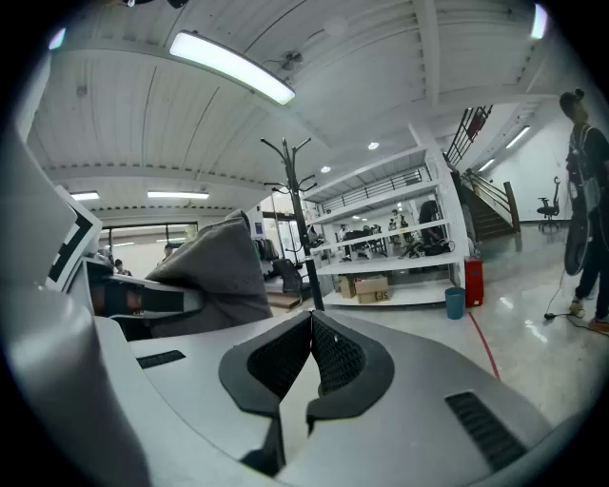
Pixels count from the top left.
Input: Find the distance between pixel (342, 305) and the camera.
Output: 83.5 inches
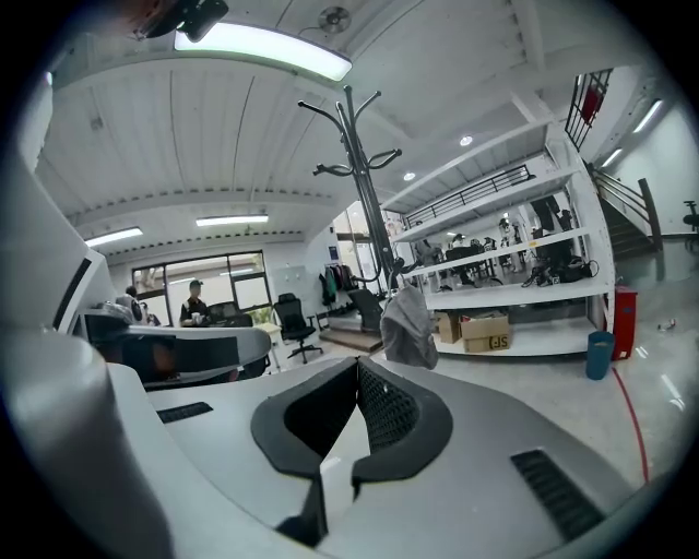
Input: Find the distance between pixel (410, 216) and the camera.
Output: 85.0 inches
